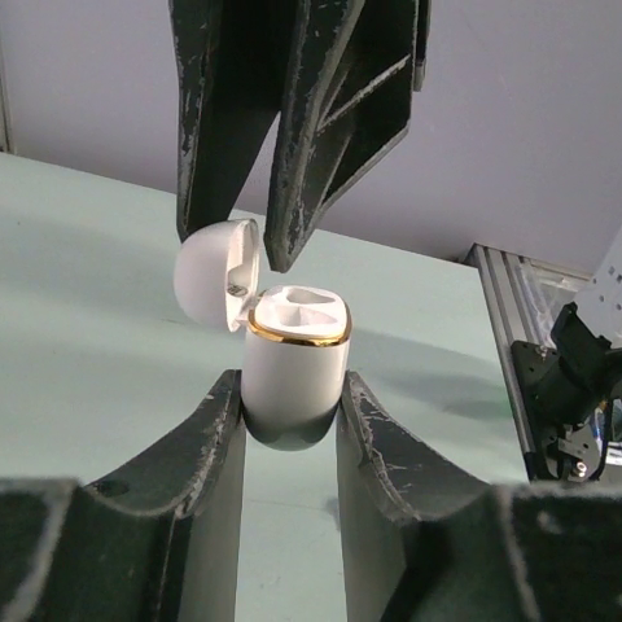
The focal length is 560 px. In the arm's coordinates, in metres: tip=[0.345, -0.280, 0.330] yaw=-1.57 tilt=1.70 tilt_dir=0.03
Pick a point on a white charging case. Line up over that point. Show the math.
White charging case: at (296, 318)
Going straight down, the gripper lands at: (296, 382)
Error right in the image ≈ -0.007 m
Error up in the image ≈ -0.012 m (measured in the arm's xy plane; from this camera angle, the point appears above the landing spot)
Image right, in the arm's axes = (cos(yaw), sin(yaw)) = (cos(-1.57), sin(-1.57)) = (0.001, -1.000)
Image up, in the arm's axes = (-sin(yaw), cos(yaw)) = (1.000, 0.001)
Move = error right × image right + error up × image up = -0.007 × (0.001, -1.000) + (-0.012) × (1.000, 0.001) = (-0.012, 0.007) m
New position = tip + move = (0.345, -0.280) + (-0.012, 0.007) = (0.333, -0.273) m
Length of the move = √((-0.012)² + 0.007²) = 0.014 m
Lined up before moving (within 0.02 m)? 0.014 < 0.02, so yes
